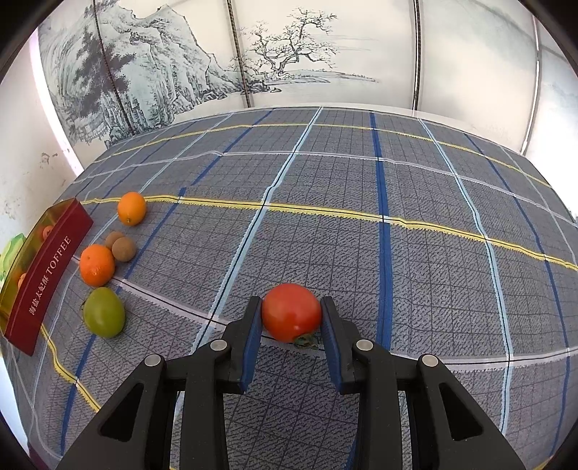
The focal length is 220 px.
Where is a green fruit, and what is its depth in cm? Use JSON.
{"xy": [103, 310], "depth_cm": 11.2}
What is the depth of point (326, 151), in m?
0.259
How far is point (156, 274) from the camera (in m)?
0.160
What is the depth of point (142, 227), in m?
0.205
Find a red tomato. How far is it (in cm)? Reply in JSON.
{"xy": [289, 309], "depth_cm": 10.5}
